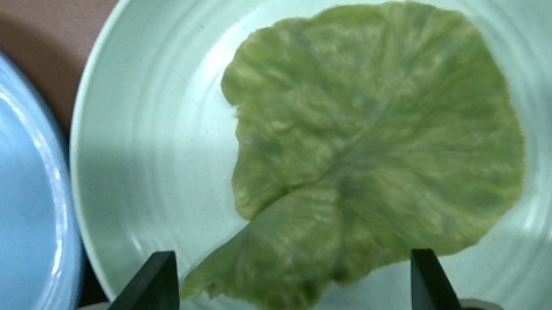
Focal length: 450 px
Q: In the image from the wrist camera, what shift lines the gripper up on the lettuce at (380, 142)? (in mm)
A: 32mm right / 41mm up
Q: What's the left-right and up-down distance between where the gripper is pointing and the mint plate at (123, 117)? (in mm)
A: 65mm left / 50mm up
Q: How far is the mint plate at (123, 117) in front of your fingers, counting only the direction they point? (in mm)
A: roughly 13mm
